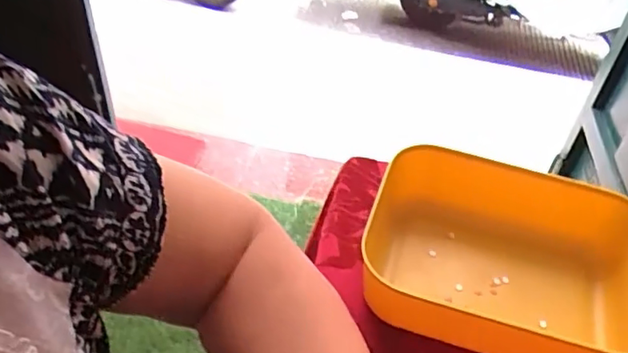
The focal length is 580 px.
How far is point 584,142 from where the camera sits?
1.323m

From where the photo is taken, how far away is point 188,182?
1.129ft

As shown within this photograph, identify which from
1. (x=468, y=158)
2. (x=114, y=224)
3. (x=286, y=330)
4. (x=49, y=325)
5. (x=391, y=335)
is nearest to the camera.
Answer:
(x=49, y=325)

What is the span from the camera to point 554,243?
0.427 metres

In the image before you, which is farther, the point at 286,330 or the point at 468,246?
the point at 468,246

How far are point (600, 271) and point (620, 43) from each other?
931mm

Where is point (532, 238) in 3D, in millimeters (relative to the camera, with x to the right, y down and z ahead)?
(166, 47, 433)

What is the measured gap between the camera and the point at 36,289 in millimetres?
242

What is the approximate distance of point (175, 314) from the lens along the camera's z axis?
0.346 metres

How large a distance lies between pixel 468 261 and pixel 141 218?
0.815 feet

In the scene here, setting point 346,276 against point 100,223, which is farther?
point 346,276

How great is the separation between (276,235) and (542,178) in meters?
0.207

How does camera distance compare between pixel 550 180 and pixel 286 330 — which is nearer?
pixel 286 330

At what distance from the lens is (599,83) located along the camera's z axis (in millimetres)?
1213

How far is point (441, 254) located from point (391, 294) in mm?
102

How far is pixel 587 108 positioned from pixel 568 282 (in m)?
0.961

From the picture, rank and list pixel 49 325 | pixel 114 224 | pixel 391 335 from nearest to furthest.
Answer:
1. pixel 49 325
2. pixel 114 224
3. pixel 391 335

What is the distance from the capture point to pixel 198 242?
1.117 feet

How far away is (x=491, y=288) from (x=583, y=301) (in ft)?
0.211

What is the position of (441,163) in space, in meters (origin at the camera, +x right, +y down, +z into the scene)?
(0.096, -0.009, 0.434)

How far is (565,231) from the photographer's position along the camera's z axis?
42.7cm

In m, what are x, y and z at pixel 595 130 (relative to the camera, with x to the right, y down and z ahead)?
(0.627, -0.101, 1.272)

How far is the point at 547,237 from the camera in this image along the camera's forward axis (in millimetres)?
430
